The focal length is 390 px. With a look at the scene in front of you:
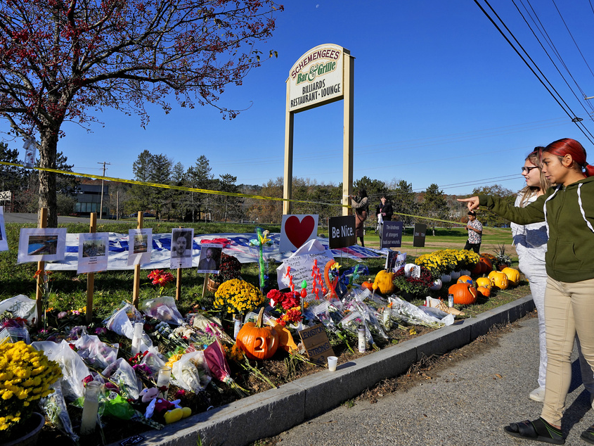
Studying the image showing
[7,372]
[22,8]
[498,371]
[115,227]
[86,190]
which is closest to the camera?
[7,372]

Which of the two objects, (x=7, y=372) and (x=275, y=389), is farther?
(x=275, y=389)

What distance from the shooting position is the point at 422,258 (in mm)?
7303

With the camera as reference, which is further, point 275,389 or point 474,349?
point 474,349

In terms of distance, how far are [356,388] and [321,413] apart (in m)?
0.45

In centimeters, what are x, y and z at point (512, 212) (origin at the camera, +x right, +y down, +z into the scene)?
(173, -9, 309)

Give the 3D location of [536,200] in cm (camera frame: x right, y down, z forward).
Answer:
(187, -18, 300)

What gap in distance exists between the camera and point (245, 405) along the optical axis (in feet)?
8.90

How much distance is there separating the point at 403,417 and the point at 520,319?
4.28 m

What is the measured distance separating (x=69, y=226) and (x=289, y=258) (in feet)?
22.4

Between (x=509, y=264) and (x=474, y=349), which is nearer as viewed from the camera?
(x=474, y=349)

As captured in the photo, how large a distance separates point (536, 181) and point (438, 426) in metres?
2.12

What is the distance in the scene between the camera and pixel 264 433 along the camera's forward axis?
274cm

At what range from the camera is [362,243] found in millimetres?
11207

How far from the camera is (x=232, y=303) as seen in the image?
4.21 metres

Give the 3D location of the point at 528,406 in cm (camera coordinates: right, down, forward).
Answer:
(197, 155, 329)

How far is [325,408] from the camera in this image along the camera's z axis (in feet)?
10.4

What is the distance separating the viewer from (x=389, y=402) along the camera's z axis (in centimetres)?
336

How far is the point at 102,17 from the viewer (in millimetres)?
6590

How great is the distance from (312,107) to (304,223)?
541cm

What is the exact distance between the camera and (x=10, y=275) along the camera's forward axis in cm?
509

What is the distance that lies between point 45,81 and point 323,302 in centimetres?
559

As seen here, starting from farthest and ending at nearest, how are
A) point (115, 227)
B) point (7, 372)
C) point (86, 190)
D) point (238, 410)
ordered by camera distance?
point (86, 190) > point (115, 227) > point (238, 410) > point (7, 372)
